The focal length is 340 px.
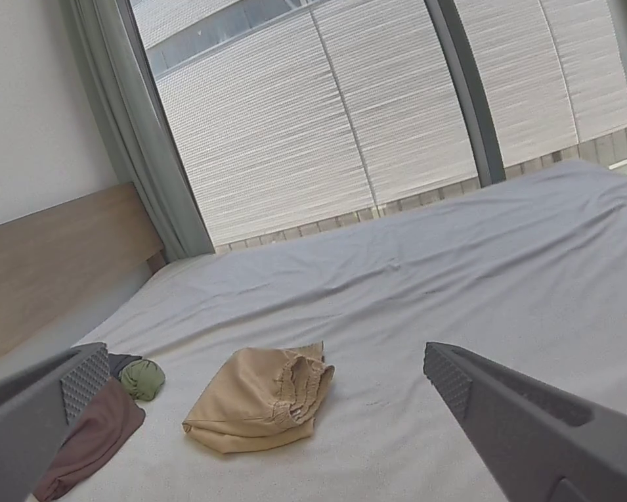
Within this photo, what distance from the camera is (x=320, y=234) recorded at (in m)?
1.47

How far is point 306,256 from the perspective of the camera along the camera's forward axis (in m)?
1.29

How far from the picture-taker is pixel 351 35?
130.5 centimetres

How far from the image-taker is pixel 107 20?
47.24 inches

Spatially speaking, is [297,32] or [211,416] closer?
[211,416]

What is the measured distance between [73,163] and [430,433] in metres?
1.63

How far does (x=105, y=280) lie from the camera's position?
51.15 inches

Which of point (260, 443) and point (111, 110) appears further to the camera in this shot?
point (111, 110)

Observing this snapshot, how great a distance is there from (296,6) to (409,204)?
1.05m

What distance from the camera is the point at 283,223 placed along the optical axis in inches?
65.96

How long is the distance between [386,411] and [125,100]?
5.294 feet

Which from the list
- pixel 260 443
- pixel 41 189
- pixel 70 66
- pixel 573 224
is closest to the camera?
pixel 260 443

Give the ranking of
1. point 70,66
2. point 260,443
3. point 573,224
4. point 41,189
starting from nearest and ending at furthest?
point 260,443 → point 573,224 → point 41,189 → point 70,66

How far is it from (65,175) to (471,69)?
1787 mm

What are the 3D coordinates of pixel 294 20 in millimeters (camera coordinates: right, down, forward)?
(-62, -1025, 1308)

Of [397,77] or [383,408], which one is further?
[397,77]

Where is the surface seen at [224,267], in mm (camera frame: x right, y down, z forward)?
(-377, 75, 1431)

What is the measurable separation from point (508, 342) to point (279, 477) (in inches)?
16.76

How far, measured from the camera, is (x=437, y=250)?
3.224ft

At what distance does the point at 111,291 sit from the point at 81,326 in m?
0.23

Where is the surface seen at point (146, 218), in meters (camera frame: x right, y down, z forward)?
(-0.854, -0.145, 1.619)

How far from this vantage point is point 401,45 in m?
1.30

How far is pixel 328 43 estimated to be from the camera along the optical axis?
4.369 ft
